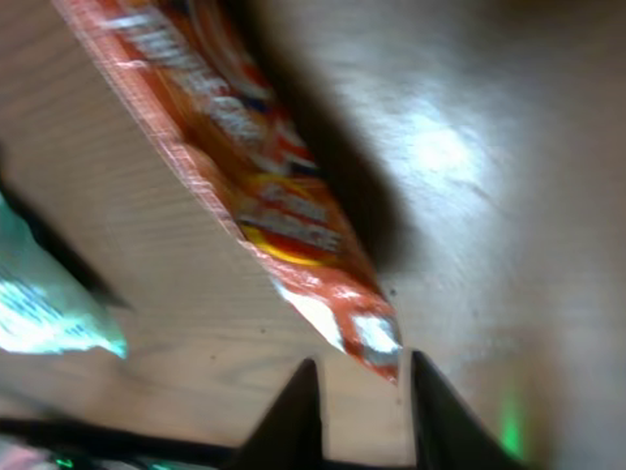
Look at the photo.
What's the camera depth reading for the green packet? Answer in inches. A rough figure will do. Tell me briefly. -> Looks like 7 inches.
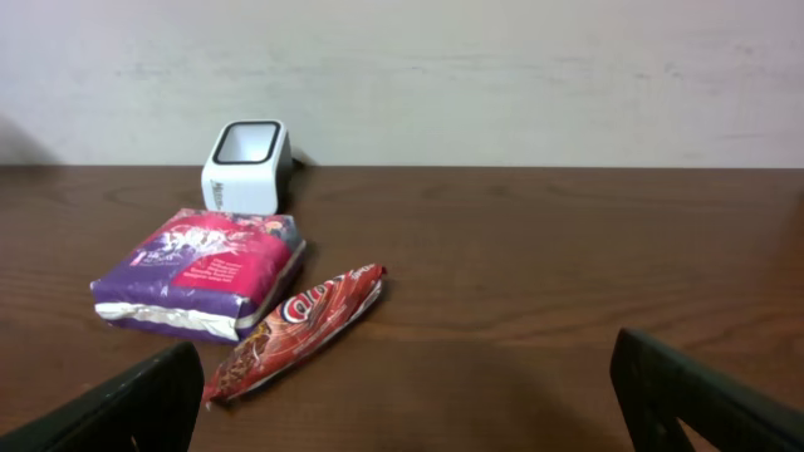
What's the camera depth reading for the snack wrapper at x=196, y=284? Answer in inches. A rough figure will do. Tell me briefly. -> Looks like 12 inches.
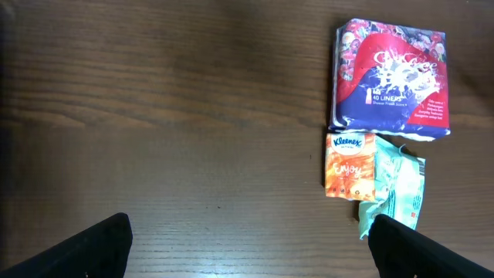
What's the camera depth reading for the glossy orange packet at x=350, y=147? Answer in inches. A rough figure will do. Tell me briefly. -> Looks like 11 inches.
